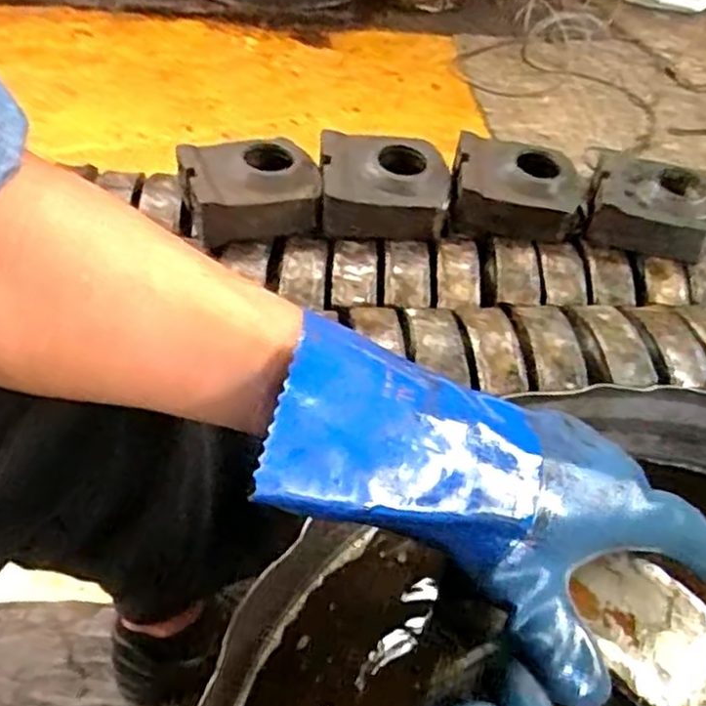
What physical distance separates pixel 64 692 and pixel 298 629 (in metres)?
0.419

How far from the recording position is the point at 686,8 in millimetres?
2372

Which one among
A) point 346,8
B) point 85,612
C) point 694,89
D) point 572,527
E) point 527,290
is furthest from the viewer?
point 346,8

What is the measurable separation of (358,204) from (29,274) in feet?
2.560

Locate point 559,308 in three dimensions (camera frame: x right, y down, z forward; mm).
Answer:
(292, -63, 1001)

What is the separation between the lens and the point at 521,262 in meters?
1.041

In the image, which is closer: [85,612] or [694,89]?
[85,612]

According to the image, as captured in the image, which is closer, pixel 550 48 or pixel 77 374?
pixel 77 374

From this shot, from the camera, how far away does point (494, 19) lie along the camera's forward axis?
7.696 feet

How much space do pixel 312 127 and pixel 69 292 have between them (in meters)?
1.541

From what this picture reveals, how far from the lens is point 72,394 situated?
0.332 m

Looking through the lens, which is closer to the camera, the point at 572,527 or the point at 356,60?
the point at 572,527

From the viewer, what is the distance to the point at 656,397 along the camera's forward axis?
54.1 centimetres

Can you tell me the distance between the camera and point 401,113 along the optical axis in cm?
181.2

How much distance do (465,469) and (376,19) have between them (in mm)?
2320

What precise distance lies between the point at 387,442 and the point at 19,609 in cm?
71.9

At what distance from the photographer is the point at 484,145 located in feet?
3.808

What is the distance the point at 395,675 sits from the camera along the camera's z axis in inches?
17.77

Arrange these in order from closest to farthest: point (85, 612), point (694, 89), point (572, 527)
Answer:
point (572, 527) → point (85, 612) → point (694, 89)

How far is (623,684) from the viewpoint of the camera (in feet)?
0.994

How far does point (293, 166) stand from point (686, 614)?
88.9 cm

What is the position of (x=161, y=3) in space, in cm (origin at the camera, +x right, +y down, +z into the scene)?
(-57.0, -104.4, 227.1)

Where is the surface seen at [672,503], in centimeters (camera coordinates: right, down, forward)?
(15.0, 7.1, 32.3)
